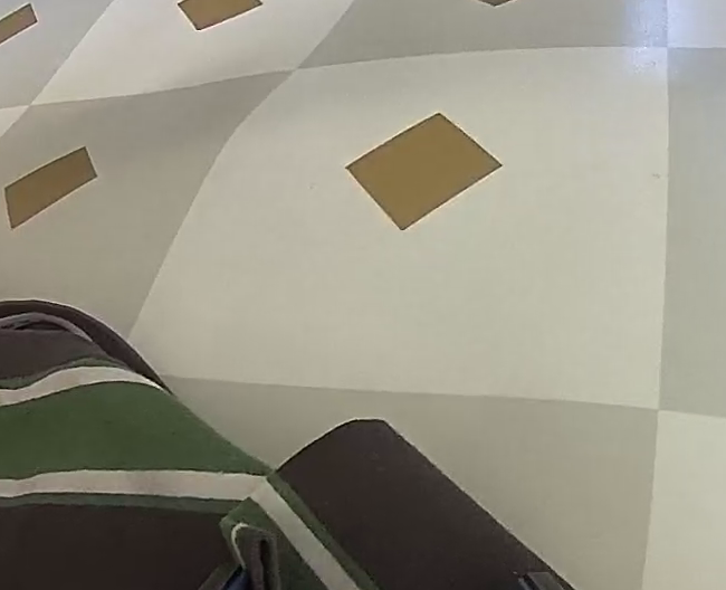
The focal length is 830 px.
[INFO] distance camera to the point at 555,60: 33 centimetres
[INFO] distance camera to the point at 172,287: 29 centimetres
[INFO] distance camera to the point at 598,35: 36 centimetres
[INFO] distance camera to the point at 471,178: 29 centimetres
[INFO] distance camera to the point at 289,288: 28 centimetres
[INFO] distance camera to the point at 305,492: 18 centimetres
